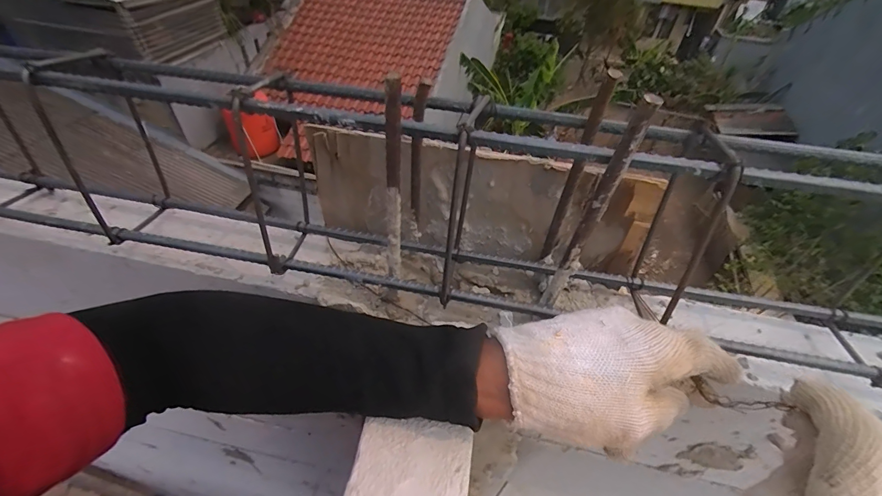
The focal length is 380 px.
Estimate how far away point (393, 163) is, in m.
0.247
